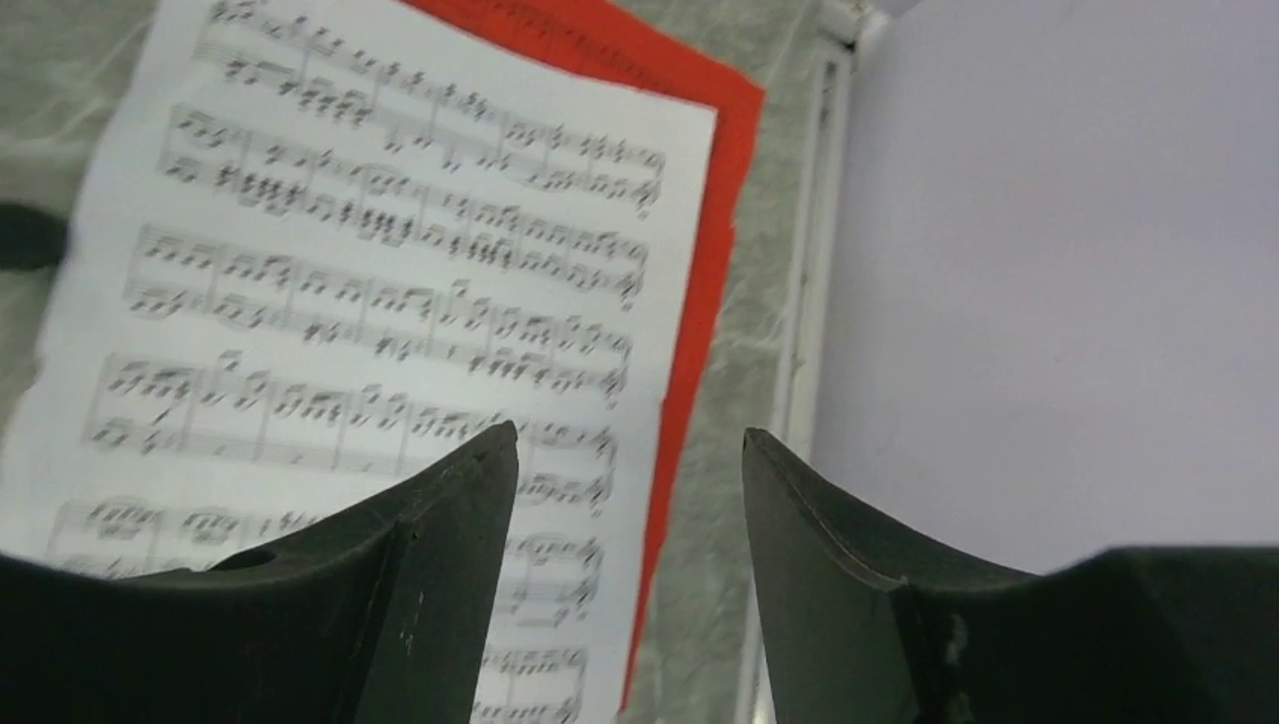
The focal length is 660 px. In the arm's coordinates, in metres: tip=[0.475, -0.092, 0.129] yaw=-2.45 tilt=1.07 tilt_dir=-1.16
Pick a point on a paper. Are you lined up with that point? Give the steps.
Paper: at (374, 272)
Where the gripper would land if lowered vertically: (501, 442)
Error right in the picture ≈ -0.049 m
Error up in the picture ≈ 0.061 m
Picture right, in the arm's axes = (cos(yaw), sin(yaw)) = (cos(-2.45), sin(-2.45)) = (-0.770, -0.638)
Picture up, in the arm's axes = (-sin(yaw), cos(yaw)) = (0.638, -0.770)
Move = error right · picture right + error up · picture up = -0.049 · (-0.770, -0.638) + 0.061 · (0.638, -0.770) = (0.077, -0.016) m
Target = tip + move = (0.475, -0.092) + (0.077, -0.016) = (0.552, -0.108) m
Distance to move = √(0.077² + (-0.016)²) = 0.079 m
Lined up (within 0.02 m)? 0.079 ≥ 0.02, so no
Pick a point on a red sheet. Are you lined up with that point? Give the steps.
Red sheet: at (584, 36)
Where the gripper would land if lowered vertically: (501, 442)
Error right in the picture ≈ 0.030 m
Error up in the picture ≈ 0.177 m
Picture right, in the arm's axes = (cos(yaw), sin(yaw)) = (cos(-2.45), sin(-2.45)) = (-0.770, -0.638)
Picture up, in the arm's axes = (-sin(yaw), cos(yaw)) = (0.638, -0.770)
Move = error right · picture right + error up · picture up = 0.030 · (-0.770, -0.638) + 0.177 · (0.638, -0.770) = (0.090, -0.155) m
Target = tip + move = (0.475, -0.092) + (0.090, -0.155) = (0.565, -0.247) m
Distance to move = √(0.090² + (-0.155)²) = 0.179 m
Lined up (within 0.02 m)? 0.179 ≥ 0.02, so no
